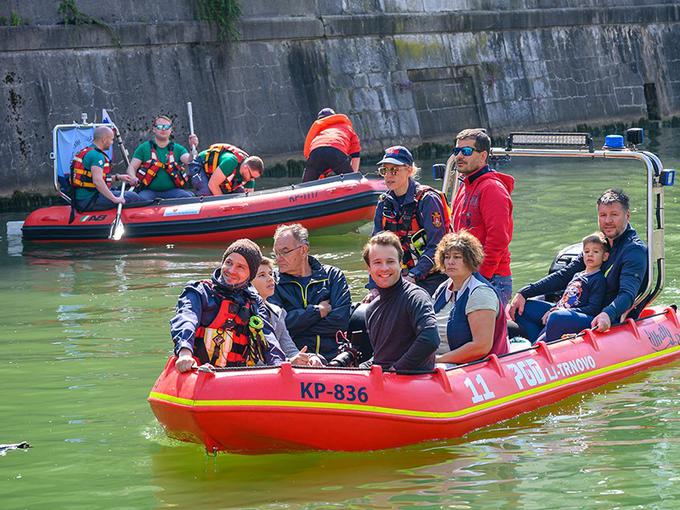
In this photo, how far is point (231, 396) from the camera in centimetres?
1076

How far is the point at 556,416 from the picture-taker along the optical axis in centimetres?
1263

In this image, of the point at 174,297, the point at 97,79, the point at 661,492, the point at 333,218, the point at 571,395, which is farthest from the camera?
the point at 97,79

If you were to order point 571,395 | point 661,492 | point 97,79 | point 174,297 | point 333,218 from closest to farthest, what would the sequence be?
point 661,492, point 571,395, point 174,297, point 333,218, point 97,79

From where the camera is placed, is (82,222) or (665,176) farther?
(82,222)

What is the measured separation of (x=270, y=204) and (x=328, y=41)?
35.7 feet

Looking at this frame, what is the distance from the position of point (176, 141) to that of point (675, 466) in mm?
19664

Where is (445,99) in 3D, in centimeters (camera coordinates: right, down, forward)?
(177, -260, 3753)

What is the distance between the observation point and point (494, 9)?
39.1m

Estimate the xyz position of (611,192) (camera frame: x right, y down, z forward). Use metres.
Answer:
(1.64, -0.38, 13.56)

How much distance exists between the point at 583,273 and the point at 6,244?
11351mm

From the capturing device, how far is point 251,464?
11.1 meters

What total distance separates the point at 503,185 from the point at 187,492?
3.41 metres

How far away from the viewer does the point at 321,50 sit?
34.0 m

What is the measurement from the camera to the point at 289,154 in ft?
106

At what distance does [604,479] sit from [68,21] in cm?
1920

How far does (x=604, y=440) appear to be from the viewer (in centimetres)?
1164

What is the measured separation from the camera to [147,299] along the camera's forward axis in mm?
18671

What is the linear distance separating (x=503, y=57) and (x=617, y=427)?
90.0 feet

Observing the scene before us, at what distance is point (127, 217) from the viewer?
78.3 feet

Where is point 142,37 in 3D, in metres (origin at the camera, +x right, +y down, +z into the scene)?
(-2.61, -2.87, 29.57)

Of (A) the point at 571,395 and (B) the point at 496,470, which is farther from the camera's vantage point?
(A) the point at 571,395

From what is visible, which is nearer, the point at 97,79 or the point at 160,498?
the point at 160,498
